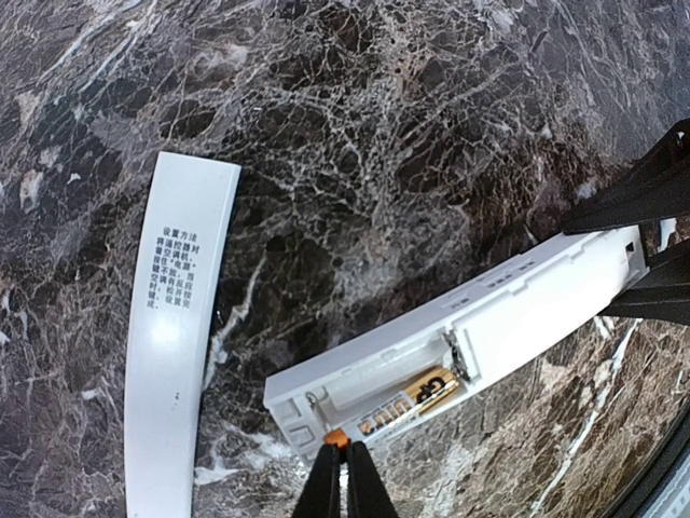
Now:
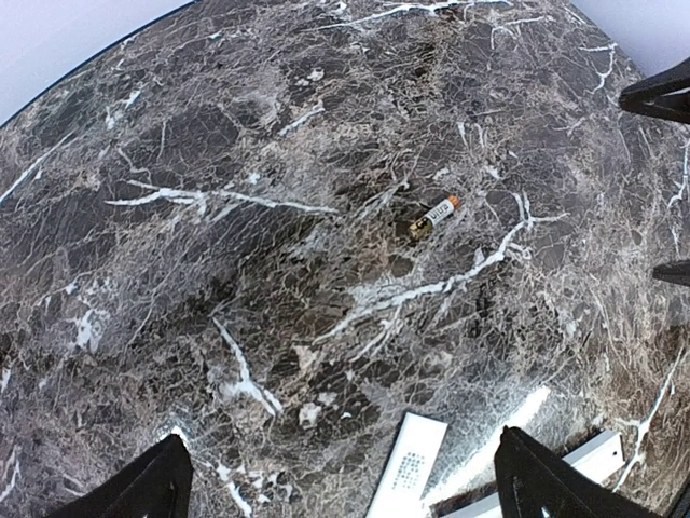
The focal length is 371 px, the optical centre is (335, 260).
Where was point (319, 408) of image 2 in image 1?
[41, 175]
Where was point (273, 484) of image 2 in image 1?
[7, 311]
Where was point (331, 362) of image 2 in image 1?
[56, 101]
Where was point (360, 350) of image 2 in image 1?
[94, 71]
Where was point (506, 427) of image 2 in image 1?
[386, 175]
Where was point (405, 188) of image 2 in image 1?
out of view
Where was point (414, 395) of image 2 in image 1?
[177, 123]
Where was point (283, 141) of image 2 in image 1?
out of view
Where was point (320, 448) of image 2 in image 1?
[46, 241]
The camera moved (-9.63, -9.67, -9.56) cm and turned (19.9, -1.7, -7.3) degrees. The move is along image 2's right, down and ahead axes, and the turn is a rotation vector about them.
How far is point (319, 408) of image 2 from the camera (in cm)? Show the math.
In image 1: (41, 175)
Lens distortion: too large to triangulate
Estimated depth ≈ 21.3 cm
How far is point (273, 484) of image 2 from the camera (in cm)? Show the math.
In image 1: (7, 311)
Lens distortion: too large to triangulate
Estimated depth ≈ 19.7 cm
